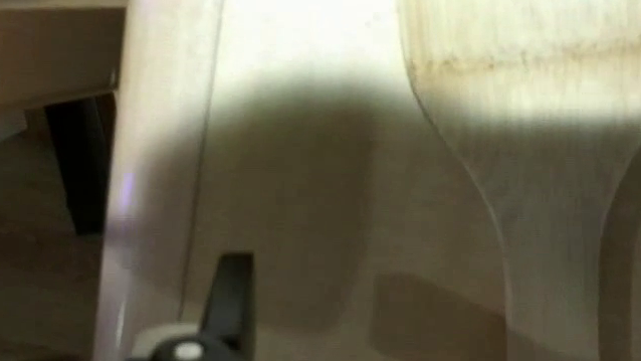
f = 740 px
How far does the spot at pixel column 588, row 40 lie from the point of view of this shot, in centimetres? 15.9 centimetres
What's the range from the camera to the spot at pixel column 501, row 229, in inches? 6.8 inches
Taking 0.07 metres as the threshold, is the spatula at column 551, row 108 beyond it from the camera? yes
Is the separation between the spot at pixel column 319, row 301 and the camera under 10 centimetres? no
